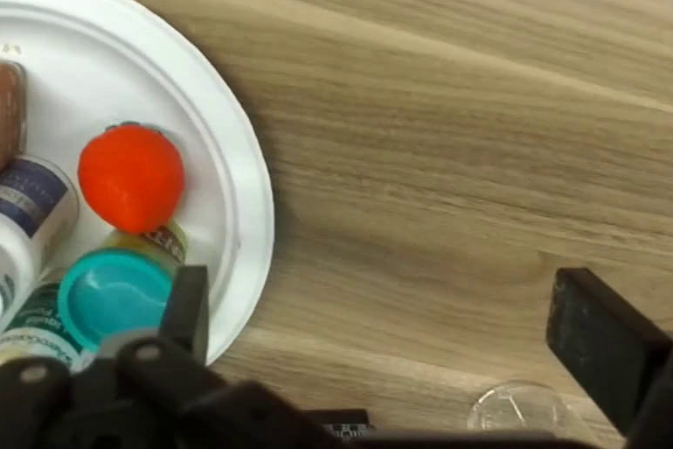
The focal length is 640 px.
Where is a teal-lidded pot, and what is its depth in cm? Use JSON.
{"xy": [115, 287], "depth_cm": 25.7}
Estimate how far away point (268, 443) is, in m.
0.085
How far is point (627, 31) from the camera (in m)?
0.261
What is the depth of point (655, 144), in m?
0.281
